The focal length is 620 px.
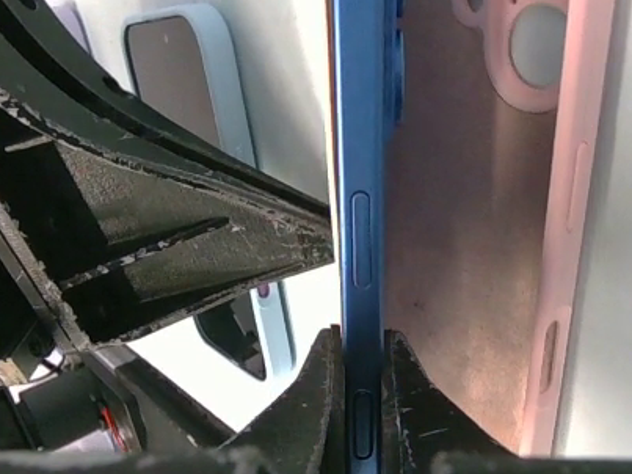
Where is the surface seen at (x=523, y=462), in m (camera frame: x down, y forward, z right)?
(0.013, 0.033, 0.012)

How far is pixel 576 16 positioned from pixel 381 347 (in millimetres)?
71

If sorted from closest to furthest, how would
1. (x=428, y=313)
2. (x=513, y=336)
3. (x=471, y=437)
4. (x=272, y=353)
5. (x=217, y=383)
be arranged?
(x=471, y=437) → (x=513, y=336) → (x=428, y=313) → (x=272, y=353) → (x=217, y=383)

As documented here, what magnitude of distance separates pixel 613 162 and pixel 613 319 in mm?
35

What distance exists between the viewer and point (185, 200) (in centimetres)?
17.2

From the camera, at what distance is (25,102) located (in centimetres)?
15.5

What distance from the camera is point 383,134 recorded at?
0.097m

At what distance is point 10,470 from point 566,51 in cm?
11.2

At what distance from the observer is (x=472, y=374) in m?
0.169

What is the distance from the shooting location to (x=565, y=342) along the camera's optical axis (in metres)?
0.140

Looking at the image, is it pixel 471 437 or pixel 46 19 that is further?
pixel 46 19

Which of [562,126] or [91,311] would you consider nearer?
[562,126]

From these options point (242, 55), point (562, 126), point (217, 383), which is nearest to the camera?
point (562, 126)

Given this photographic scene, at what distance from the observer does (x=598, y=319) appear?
0.130 meters

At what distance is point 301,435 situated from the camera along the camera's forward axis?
81 mm

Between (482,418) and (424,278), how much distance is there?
44 millimetres

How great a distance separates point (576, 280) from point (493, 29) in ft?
0.189

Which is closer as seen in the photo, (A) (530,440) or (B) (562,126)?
(B) (562,126)

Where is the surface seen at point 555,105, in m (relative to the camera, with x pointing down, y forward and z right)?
(-0.027, 0.123, 0.049)

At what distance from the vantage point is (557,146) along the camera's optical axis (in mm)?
121

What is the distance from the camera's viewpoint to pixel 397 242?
0.581 ft

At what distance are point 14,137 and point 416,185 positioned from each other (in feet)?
0.339

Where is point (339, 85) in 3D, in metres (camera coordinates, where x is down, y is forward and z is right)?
(-0.023, 0.094, 0.004)
